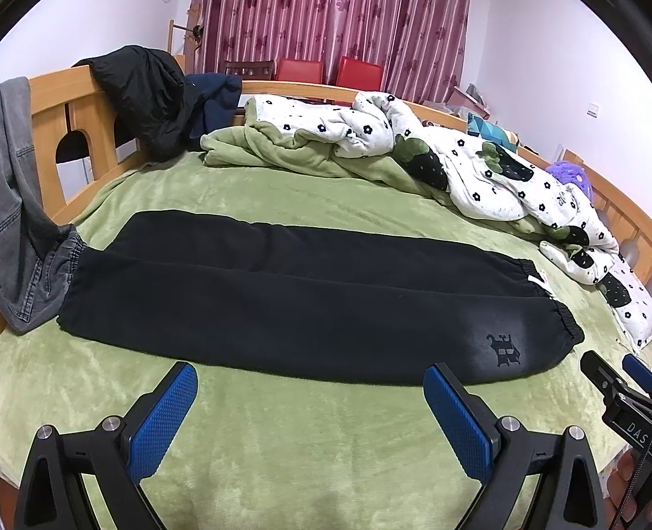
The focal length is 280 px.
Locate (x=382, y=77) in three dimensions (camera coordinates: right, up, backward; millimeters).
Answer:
(508, 1618, -1955)

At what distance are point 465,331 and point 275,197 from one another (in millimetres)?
500

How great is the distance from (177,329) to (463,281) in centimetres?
49.3

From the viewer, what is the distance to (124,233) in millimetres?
439

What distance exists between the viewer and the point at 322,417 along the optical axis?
0.27m

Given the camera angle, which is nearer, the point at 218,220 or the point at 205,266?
the point at 205,266

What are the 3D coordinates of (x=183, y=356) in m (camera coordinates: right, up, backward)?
(-0.171, -0.108, -0.287)

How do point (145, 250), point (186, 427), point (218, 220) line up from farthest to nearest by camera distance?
point (218, 220) → point (145, 250) → point (186, 427)

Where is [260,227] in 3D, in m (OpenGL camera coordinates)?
(-0.125, 0.074, -0.519)

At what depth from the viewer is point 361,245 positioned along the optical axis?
51.8 centimetres

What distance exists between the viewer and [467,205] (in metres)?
0.72

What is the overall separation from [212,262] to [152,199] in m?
0.33

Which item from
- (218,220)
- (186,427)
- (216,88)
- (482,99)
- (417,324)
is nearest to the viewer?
(186,427)

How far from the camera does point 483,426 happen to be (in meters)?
0.07

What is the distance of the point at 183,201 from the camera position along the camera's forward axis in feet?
1.92

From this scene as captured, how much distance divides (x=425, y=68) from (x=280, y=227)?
2.39 meters

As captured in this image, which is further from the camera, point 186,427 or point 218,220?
point 218,220

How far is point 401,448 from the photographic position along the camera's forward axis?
245mm

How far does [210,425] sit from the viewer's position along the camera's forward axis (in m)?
0.23

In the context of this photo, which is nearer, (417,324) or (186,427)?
(186,427)

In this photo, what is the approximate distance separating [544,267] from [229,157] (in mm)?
1009

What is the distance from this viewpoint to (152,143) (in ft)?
2.14

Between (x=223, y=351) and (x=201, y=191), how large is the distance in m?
0.48
